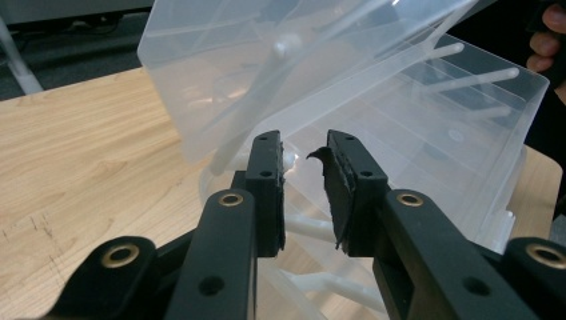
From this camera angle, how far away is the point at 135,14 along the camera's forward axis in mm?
2018

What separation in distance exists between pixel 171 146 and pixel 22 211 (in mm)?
156

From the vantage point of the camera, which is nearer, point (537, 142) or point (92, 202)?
point (92, 202)

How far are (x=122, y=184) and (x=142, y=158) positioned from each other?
0.141 ft

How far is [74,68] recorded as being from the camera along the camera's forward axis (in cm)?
149.7

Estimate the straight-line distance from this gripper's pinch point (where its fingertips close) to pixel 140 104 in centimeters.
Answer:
37.3

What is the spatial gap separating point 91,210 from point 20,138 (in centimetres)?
14.2

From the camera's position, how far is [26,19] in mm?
1299

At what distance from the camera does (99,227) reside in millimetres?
276

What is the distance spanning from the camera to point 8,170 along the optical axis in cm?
30.1

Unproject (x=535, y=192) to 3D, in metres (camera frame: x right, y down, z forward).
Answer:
(0.381, 0.049, 0.433)

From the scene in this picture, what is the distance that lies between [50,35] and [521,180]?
2.239 metres

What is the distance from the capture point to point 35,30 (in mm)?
1626

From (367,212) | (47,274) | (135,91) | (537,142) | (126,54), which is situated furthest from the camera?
(126,54)

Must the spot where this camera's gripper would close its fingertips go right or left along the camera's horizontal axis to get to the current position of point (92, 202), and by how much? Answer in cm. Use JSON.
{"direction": "left", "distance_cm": 20.4}

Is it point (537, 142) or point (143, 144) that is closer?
point (143, 144)

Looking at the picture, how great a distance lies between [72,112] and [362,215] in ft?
1.391

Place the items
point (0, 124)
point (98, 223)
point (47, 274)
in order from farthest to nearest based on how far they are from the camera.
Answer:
point (0, 124), point (98, 223), point (47, 274)

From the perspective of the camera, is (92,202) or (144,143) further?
(144,143)

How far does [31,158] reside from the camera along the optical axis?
31.6cm

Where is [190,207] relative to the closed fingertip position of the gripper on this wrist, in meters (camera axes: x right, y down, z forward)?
(-0.109, 0.043, 0.196)

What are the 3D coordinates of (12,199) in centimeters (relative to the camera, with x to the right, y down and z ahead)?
(-26.3, 3.8, 28.0)

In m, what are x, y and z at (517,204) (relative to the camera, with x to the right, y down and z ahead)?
(0.330, 0.063, 0.405)

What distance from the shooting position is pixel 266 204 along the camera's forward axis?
0.079 m

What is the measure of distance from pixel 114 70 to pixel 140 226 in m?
1.582

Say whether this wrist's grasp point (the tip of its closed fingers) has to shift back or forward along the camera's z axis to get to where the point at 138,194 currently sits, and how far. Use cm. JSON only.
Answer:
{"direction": "forward", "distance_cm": 19.6}

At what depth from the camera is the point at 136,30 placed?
1.887m
